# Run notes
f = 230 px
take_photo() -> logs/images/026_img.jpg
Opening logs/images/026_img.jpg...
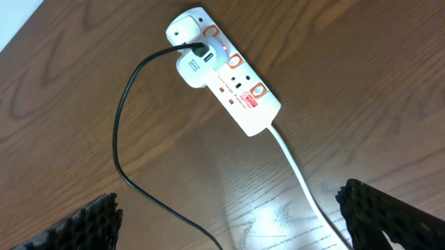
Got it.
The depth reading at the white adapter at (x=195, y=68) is 301 mm.
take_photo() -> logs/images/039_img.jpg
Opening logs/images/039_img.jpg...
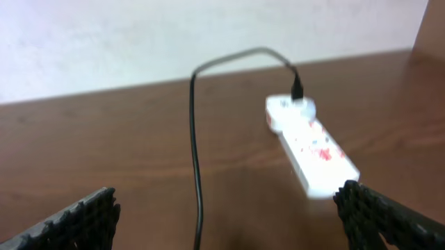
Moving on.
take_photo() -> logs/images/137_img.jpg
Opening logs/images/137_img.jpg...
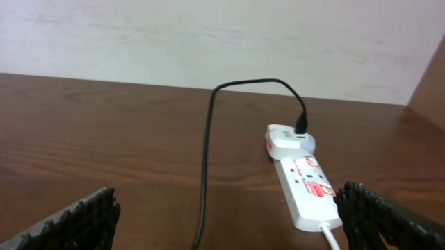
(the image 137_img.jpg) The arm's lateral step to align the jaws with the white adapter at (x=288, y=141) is 100 mm to the right.
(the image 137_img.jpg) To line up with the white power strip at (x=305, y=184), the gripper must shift right.
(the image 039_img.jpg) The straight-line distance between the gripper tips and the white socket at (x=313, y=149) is 233 mm.
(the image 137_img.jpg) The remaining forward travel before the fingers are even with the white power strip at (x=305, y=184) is 172 mm.
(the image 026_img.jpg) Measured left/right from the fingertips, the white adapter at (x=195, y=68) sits 35 mm to the left.
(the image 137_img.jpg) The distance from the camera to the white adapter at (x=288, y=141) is 334 mm.
